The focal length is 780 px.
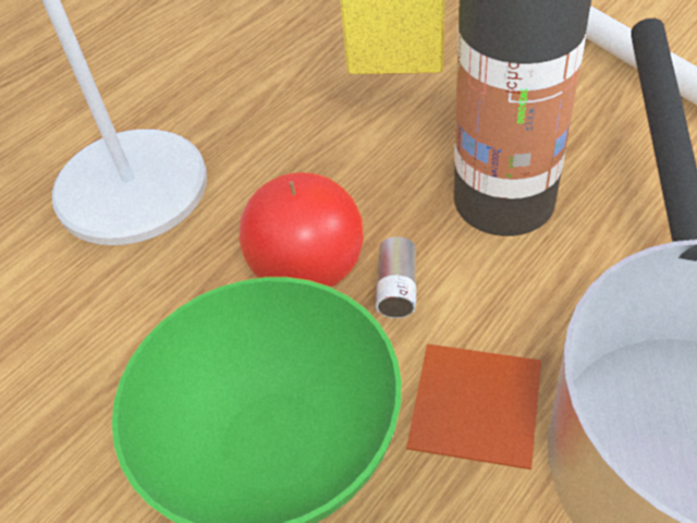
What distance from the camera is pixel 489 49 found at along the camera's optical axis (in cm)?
43.8

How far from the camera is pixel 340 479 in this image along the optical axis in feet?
1.425

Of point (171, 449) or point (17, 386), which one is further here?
point (17, 386)

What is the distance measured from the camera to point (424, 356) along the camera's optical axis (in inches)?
19.51

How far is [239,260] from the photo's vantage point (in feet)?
1.835

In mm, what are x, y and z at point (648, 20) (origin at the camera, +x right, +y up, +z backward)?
(194, 156, -493)

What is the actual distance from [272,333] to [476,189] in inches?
6.69

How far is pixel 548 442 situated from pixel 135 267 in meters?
0.310

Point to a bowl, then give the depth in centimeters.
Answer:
[257, 404], 48.0 centimeters

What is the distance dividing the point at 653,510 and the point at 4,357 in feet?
1.345

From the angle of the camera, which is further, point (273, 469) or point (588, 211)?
point (588, 211)

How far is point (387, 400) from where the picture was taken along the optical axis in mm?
433

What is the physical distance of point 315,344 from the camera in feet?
1.579

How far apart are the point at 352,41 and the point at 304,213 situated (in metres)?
0.113

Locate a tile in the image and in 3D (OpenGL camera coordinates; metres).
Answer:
[476,406], at (0.078, -0.088, -0.467)

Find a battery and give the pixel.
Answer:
(396, 278)

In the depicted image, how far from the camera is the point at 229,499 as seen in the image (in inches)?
17.32

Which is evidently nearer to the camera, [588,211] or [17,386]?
[17,386]

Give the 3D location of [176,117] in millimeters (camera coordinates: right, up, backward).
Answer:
(-145, 122, -665)

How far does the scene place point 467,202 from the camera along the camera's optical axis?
1.792 feet
